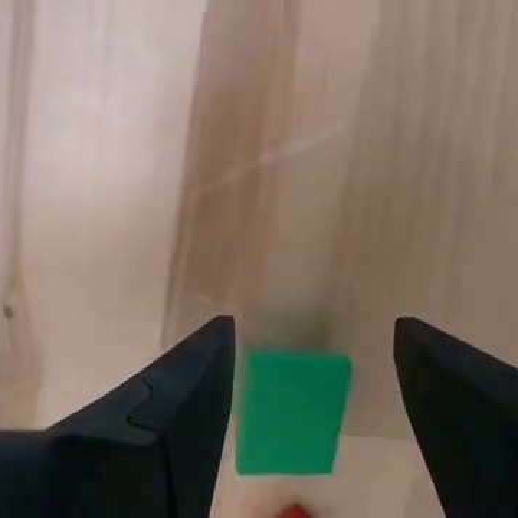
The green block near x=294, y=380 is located three centimetres from the end effector's fingertips.
